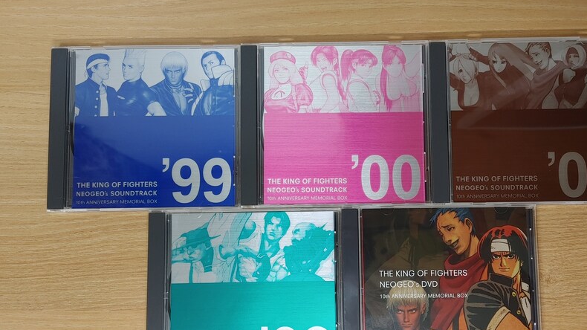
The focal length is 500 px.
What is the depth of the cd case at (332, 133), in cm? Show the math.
Edge pixels: (260, 123), (424, 123)
Physical size ≈ 12.4 cm
Size in the image = 424 - 260 = 164 px
Depth = focal length * physical size / size in the image = 500 * 12.4 / 164 = 37.8 cm
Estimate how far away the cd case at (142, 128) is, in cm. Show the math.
Edge pixels: (49, 128), (239, 128)
Physical size ≈ 14.4 cm
Size in the image = 239 - 49 = 190 px
Depth = focal length * physical size / size in the image = 500 * 14.4 / 190 = 37.9 cm
